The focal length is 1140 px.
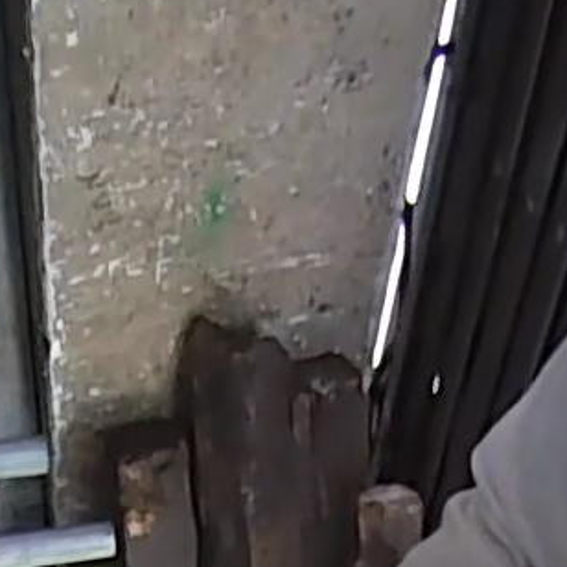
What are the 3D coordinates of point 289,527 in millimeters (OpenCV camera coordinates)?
(6, 216, 1007)

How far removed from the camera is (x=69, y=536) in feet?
2.681

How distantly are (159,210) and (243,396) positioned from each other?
173 mm

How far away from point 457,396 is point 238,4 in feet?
1.162

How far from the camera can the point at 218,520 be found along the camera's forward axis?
38.78 inches

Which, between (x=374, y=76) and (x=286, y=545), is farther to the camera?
(x=286, y=545)

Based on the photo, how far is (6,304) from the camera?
0.948 m

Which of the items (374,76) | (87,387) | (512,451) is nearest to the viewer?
(512,451)

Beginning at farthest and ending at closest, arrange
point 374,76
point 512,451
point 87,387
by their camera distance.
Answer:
point 87,387
point 374,76
point 512,451

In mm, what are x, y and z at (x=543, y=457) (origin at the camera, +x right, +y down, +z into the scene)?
(81, 54, 359)

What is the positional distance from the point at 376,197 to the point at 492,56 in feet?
0.634

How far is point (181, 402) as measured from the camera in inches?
40.81

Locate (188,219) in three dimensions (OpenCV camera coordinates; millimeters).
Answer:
(-76, -51, 916)

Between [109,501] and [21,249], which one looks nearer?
[21,249]

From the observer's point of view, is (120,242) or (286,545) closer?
(120,242)

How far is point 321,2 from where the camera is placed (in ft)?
2.770

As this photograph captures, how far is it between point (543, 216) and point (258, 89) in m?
0.234

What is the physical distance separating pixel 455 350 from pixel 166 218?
0.834 ft

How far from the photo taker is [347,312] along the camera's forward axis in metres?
1.046

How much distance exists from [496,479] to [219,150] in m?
0.545

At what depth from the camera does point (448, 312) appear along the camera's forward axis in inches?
36.77

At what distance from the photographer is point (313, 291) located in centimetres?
101.5

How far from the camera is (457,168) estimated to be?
0.905 meters
